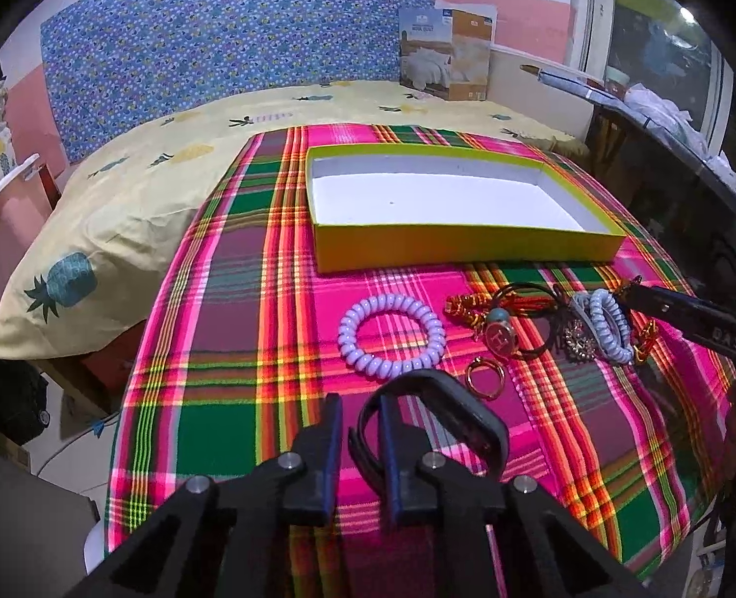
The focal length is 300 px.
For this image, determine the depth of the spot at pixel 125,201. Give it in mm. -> About 397 mm.
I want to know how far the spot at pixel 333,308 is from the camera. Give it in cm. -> It's about 16.4 cm away.
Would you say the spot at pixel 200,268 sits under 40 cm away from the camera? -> Yes.
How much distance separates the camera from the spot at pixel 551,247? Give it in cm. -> Estimated at 19.5 cm.
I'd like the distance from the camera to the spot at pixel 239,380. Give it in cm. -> Maybe 12.9 cm.
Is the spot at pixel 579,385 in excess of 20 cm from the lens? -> No.
